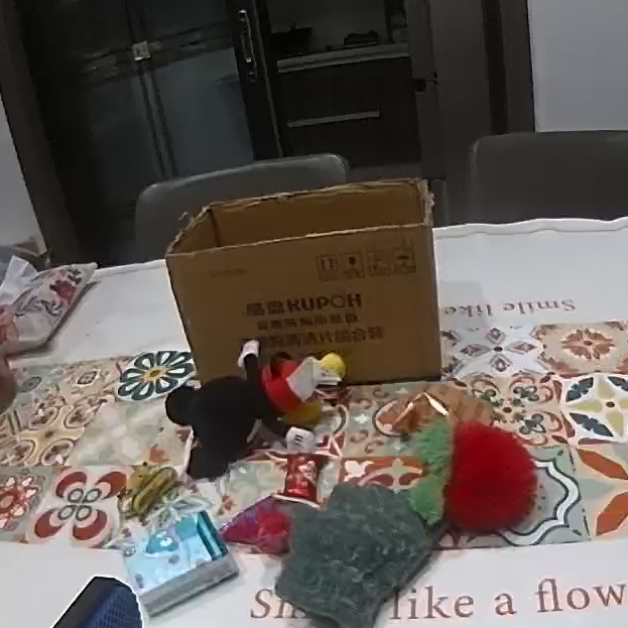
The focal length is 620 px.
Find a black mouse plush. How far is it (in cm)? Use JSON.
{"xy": [224, 408], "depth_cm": 49.8}
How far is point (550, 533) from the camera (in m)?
0.416
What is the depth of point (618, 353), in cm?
57.9
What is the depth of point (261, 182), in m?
0.914
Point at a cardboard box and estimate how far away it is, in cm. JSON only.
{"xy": [320, 271], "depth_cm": 50.9}
